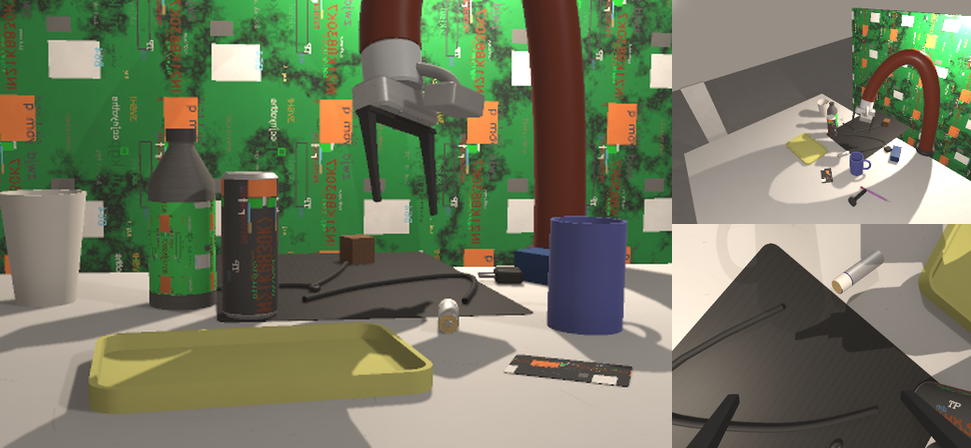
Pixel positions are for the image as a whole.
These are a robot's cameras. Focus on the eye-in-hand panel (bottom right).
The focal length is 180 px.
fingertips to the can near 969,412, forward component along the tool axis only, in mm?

approx. 45 millimeters

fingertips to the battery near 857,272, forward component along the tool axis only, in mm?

approx. 116 millimeters

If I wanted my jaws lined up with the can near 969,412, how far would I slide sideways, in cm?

right: 14.2 centimeters

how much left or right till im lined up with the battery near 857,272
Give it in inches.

right: 2.0 inches

